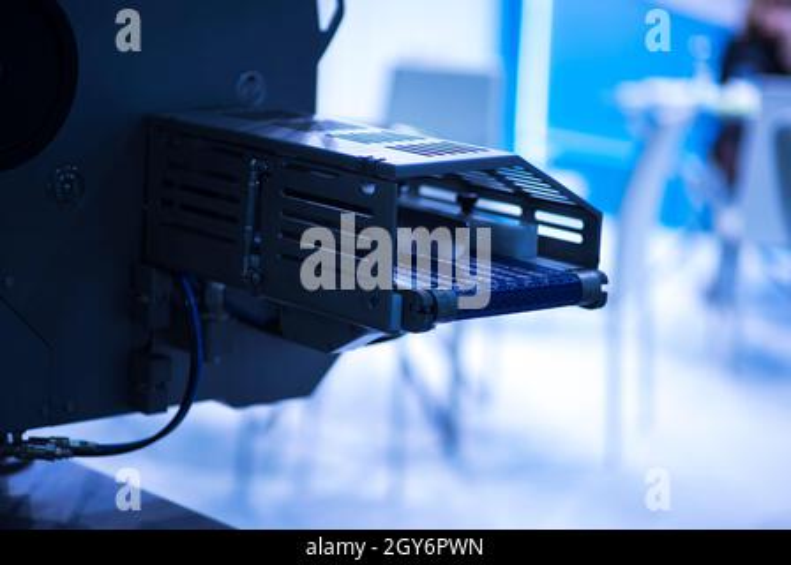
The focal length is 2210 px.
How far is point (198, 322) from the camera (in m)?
2.65
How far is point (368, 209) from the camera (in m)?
2.36
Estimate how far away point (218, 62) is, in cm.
265.8
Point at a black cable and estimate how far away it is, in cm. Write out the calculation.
Pixel: (122, 449)
Edge pixels: (20, 459), (202, 346)
Size in pixels = sqrt((202 - 20)**2 + (459 - 346)**2) = 214 px
Real size ~ 25.0 cm
Depth = focal length * real size / size in pixels = 2210 * 25.0 / 214 = 258.2 cm
